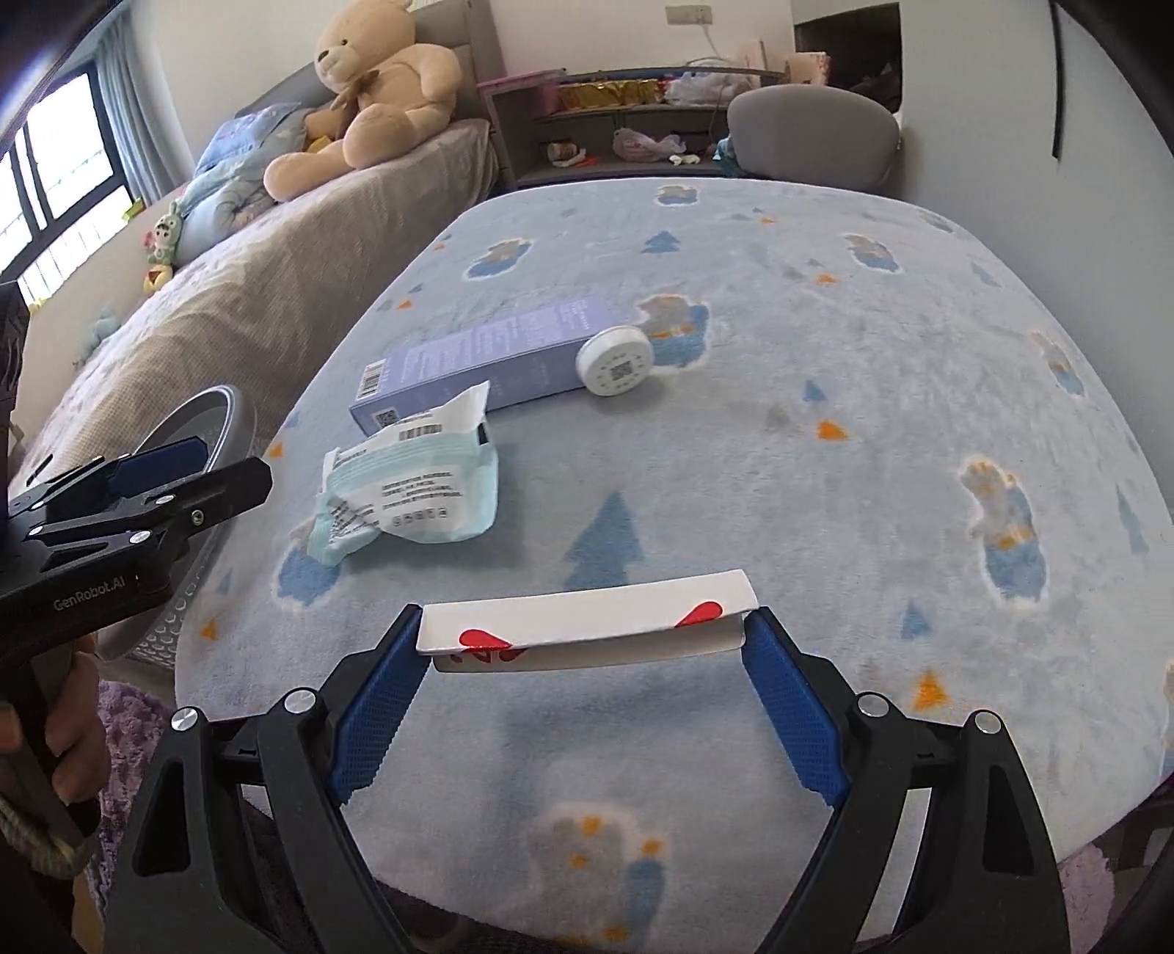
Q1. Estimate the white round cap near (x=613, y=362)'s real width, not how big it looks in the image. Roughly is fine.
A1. 0.04 m

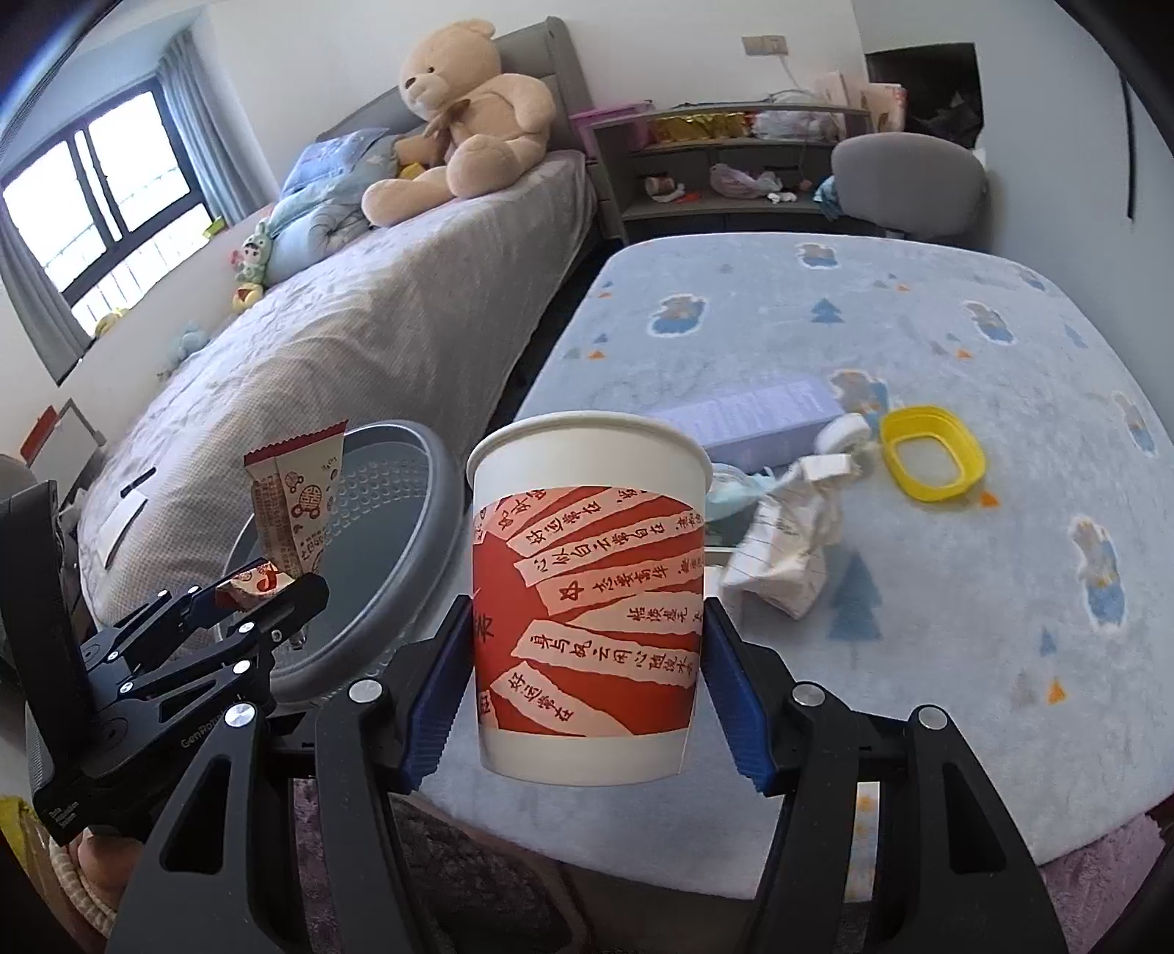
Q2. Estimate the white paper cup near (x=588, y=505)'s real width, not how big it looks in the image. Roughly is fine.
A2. 0.05 m

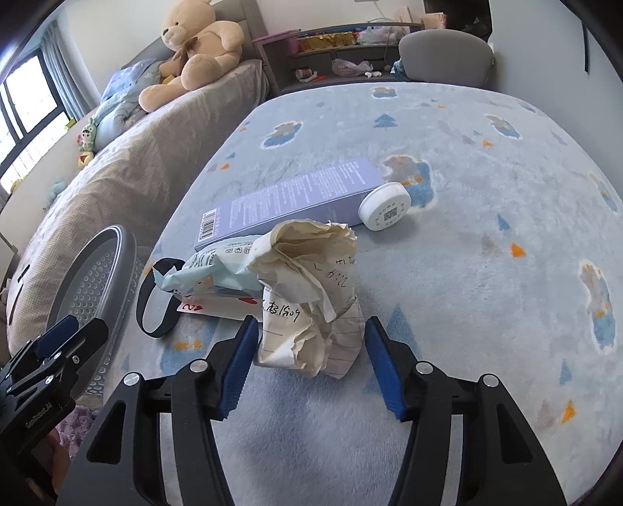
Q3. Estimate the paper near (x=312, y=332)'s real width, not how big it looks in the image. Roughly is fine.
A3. 0.04 m

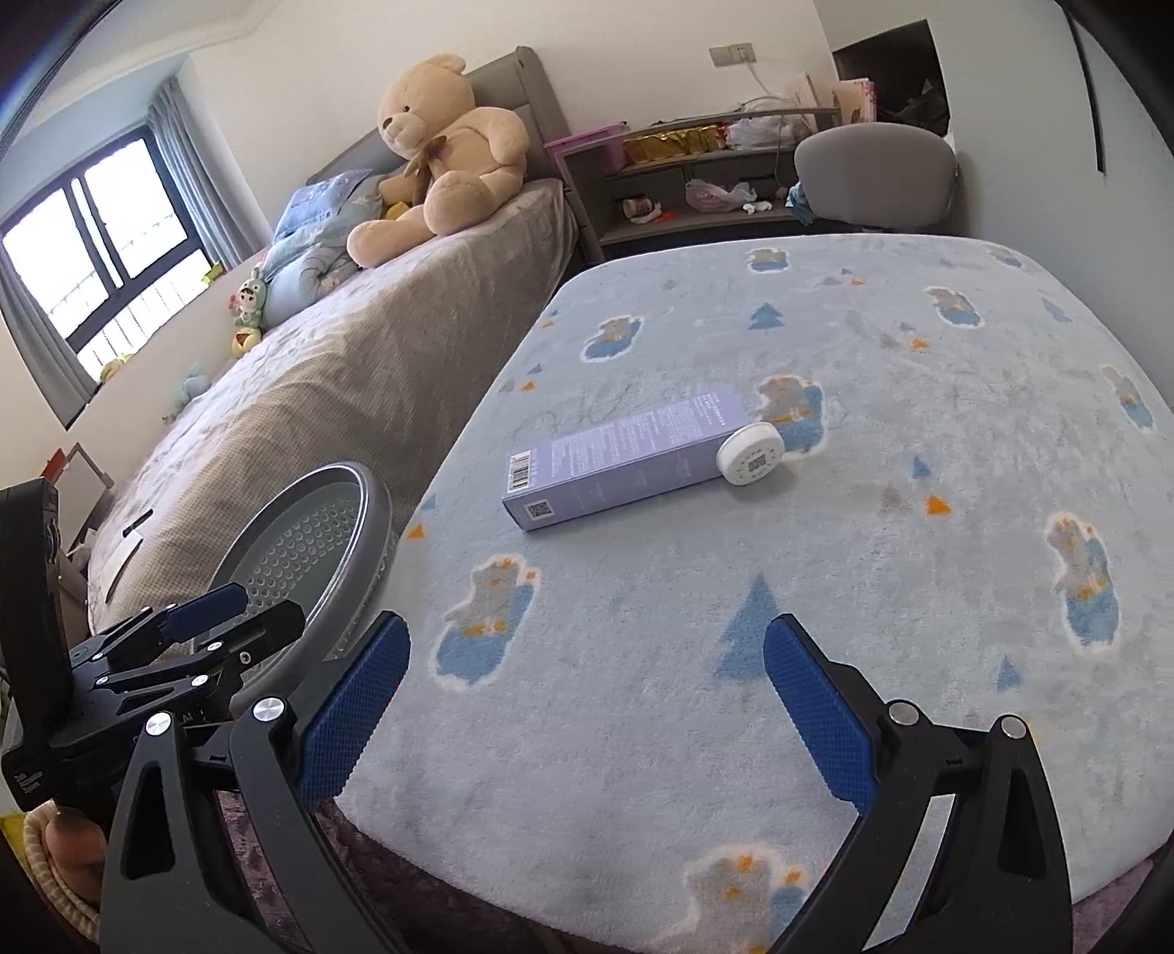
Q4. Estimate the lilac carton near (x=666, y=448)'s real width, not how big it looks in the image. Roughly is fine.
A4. 0.05 m

